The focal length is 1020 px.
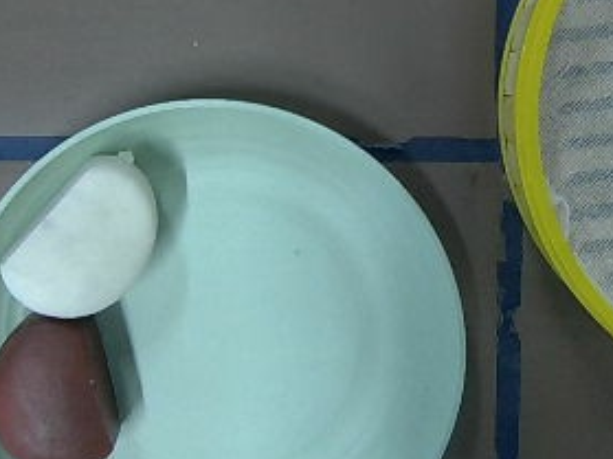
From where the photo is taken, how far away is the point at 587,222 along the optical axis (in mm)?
392

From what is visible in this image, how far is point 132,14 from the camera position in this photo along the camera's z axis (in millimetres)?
425

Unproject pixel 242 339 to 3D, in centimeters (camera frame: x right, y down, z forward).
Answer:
(-2.6, 4.6, 43.8)

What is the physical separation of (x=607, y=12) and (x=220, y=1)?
157mm

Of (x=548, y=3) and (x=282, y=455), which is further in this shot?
(x=282, y=455)

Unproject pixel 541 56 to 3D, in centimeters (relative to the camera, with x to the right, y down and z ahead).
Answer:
(8.2, -6.1, 34.8)

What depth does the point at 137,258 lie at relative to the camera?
404 millimetres

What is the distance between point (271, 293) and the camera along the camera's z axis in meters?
0.434

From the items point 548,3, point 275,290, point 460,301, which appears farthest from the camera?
point 275,290

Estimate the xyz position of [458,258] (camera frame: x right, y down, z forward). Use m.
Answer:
(0.064, 0.012, 0.429)

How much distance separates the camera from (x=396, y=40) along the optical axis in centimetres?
41.7

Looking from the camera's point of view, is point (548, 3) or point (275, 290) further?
point (275, 290)

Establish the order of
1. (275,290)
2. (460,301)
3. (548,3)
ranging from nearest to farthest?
(548,3) < (460,301) < (275,290)

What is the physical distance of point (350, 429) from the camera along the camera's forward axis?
1.430ft

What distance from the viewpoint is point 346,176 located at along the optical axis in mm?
413

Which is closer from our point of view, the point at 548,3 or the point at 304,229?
the point at 548,3

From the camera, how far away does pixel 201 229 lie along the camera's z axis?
1.416 ft

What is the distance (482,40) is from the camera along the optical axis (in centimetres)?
41.4

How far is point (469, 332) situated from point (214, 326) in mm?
107

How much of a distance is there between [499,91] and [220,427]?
183 mm

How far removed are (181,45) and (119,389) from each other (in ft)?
0.480

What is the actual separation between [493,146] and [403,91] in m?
0.044
